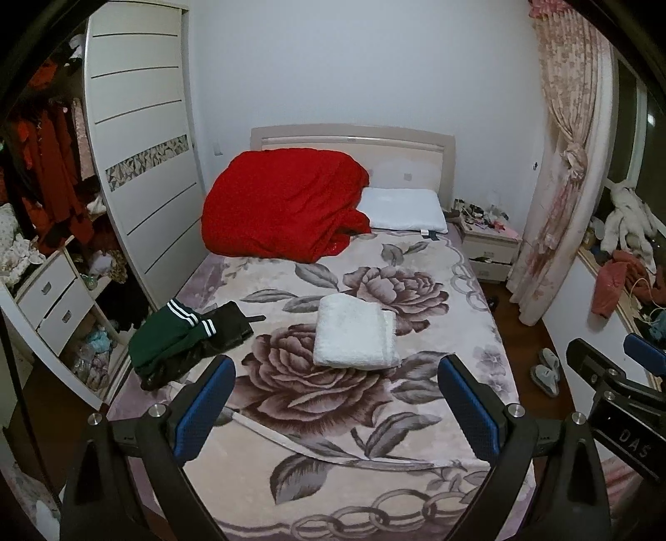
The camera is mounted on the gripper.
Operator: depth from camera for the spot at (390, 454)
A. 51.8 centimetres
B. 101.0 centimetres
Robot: A
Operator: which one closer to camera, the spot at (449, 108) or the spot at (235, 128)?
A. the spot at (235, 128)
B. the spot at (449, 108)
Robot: B
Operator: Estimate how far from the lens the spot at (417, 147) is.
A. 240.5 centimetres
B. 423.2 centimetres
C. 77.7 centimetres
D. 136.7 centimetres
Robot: D
